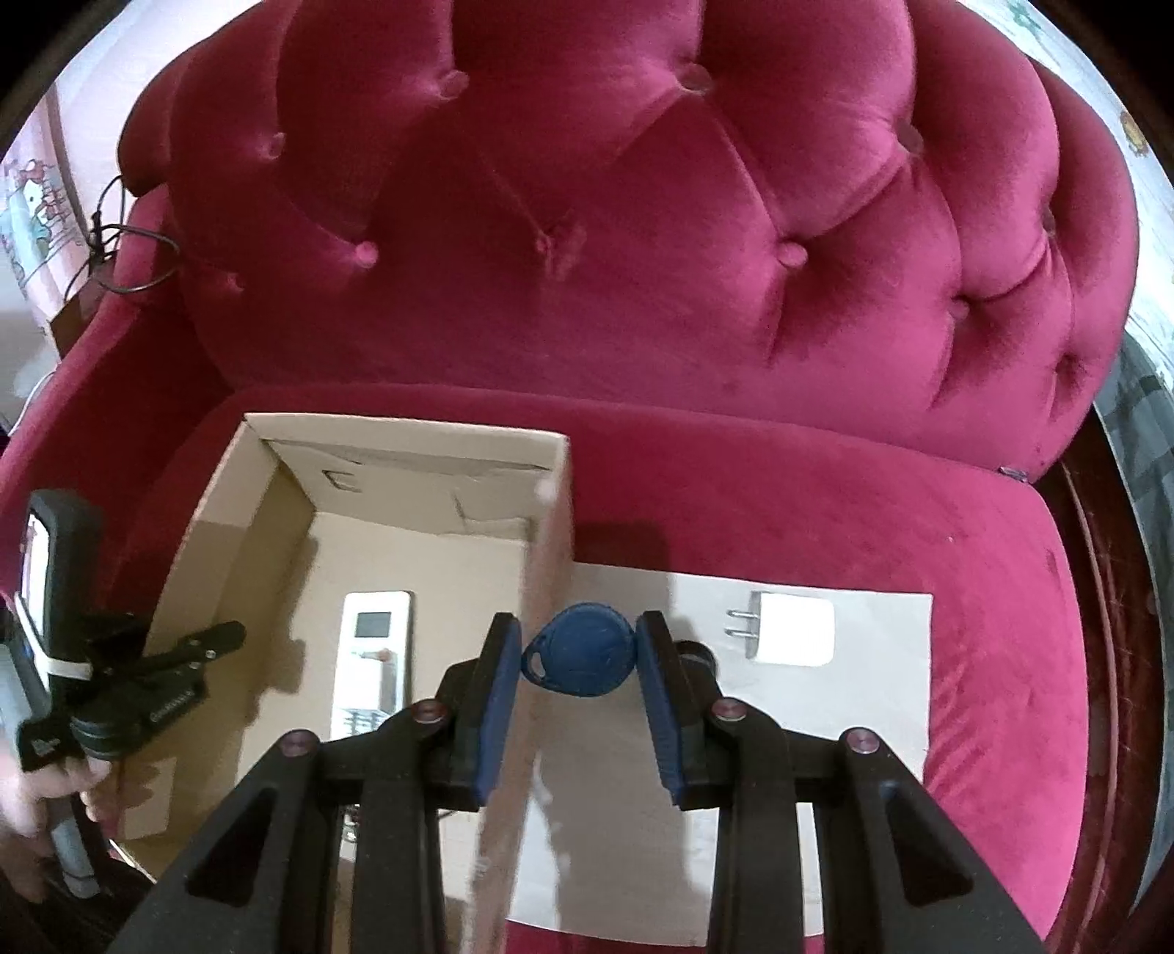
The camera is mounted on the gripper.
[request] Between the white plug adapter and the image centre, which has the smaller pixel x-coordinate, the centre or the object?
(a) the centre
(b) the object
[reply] (a)
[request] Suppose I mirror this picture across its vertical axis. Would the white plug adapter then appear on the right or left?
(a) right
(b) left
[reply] (b)
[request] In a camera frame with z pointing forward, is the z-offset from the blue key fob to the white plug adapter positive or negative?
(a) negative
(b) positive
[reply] (b)
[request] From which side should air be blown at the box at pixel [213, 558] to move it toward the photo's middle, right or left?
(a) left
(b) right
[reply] (a)
